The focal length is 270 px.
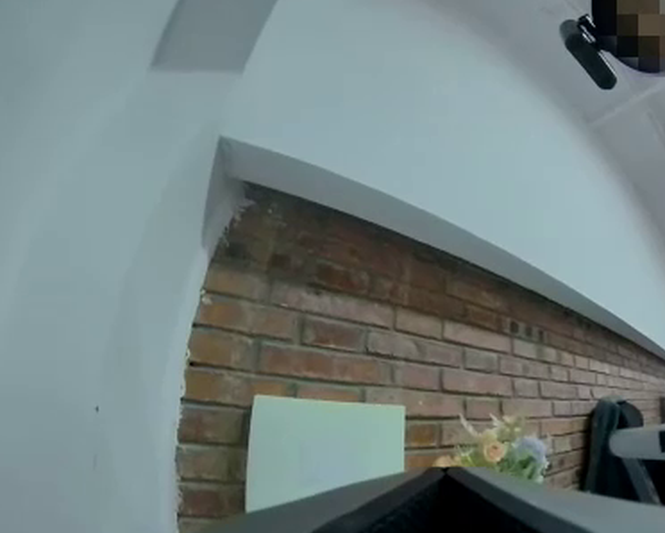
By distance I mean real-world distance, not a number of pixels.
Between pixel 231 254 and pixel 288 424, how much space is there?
11.84 inches

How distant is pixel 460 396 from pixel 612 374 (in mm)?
923

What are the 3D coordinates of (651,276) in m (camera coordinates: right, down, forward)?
(1.849, -0.073, 0.894)

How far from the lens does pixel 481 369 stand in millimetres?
529

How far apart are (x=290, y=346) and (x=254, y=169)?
0.973 ft

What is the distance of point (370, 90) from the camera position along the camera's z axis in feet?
1.808

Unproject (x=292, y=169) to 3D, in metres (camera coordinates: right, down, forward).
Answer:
(-0.068, -0.155, 0.456)

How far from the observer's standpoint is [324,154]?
1.462 feet

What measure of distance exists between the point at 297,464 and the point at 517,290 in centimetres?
71.8

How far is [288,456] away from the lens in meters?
0.332

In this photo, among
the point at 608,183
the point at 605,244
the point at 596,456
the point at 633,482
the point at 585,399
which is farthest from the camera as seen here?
the point at 608,183

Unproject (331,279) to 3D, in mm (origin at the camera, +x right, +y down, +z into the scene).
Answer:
(-2, 25, 531)

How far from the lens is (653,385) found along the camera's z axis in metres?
0.771

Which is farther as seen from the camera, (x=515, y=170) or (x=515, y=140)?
(x=515, y=140)

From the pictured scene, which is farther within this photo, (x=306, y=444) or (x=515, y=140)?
(x=515, y=140)

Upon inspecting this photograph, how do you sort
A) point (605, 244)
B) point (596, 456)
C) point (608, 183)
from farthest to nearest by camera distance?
point (608, 183), point (605, 244), point (596, 456)

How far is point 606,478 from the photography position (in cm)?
34.8

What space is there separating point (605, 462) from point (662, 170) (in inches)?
95.08

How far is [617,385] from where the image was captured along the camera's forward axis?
0.653 metres

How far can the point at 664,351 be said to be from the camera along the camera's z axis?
724 millimetres

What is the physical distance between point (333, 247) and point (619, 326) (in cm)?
113.2

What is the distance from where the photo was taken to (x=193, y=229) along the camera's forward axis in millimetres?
419
